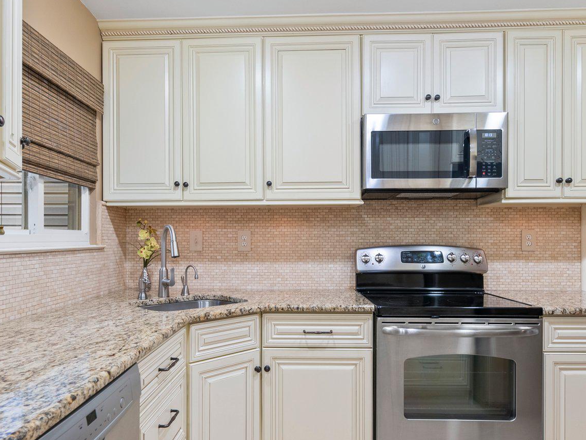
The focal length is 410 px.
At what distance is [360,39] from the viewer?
2.23 m

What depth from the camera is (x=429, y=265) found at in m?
2.38

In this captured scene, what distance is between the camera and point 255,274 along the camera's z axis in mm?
2476

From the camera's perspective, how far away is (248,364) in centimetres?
186

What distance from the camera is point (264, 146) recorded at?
2214 mm

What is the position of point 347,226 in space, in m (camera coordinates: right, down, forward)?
(0.32, 0.04, 2.49)

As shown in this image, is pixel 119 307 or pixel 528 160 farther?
pixel 528 160

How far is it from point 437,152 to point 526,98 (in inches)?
21.5

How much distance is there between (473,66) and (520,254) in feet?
3.64

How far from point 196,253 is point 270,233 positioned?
1.53 ft

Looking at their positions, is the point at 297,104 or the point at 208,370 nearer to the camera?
the point at 208,370

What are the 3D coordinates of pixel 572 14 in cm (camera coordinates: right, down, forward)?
(142, -104, 221)

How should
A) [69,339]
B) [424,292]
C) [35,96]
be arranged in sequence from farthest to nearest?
[424,292]
[35,96]
[69,339]

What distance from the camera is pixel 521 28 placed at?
2226mm

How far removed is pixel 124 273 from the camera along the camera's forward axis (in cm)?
248

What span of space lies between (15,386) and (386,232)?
2.02 metres

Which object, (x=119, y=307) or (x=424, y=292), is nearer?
(x=119, y=307)

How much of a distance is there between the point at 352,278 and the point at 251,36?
146cm

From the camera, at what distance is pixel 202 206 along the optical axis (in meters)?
2.41

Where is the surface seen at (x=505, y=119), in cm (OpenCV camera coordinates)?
(106, -50, 215)

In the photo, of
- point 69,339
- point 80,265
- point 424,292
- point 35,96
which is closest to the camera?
point 69,339

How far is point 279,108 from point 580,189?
63.2 inches

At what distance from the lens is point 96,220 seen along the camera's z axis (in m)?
2.17
